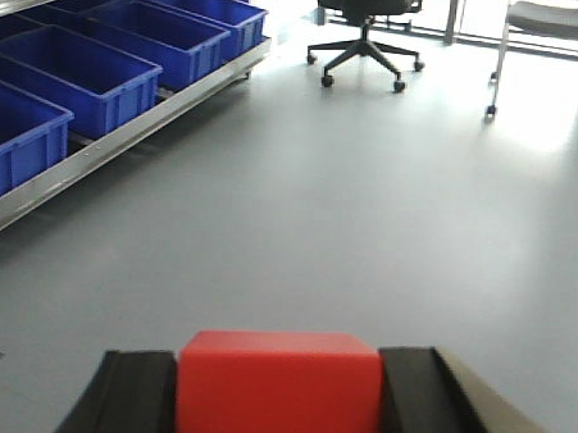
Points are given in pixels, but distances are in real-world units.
Straight-line distance, point column 427, row 130 to point column 5, row 315? No need to be exact.
around 6 feet
Is point column 427, row 130 located more distant from the camera compared to point column 4, row 49? (Y/N)
Y
what is distance of point column 295, row 149 to the camera
No need to be exact.
around 8 feet
Tell me how far into the scene point column 455, row 238 sits, measured from the camera. No need to be exact.
around 7 feet
what depth is point column 5, row 315 at
No need to be exact.
around 5 feet
how far between point column 4, row 49 and point column 564, row 32
No need to be exact.
around 7 feet
